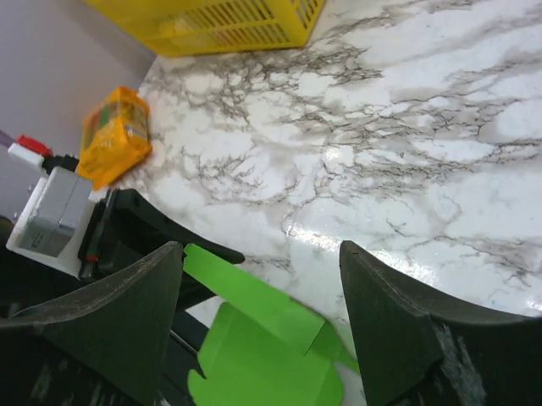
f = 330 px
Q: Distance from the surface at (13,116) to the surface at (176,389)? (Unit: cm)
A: Estimated: 56.3 cm.
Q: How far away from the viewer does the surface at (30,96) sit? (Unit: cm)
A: It's about 61.2 cm away.
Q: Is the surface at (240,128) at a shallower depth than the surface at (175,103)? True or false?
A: True.
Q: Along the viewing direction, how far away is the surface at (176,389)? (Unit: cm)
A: Maybe 40.4 cm.
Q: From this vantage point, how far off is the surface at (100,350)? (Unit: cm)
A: 7.8 cm, roughly.
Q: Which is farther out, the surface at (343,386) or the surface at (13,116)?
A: the surface at (13,116)
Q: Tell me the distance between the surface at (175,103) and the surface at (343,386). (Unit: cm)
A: Just about 55.2 cm.
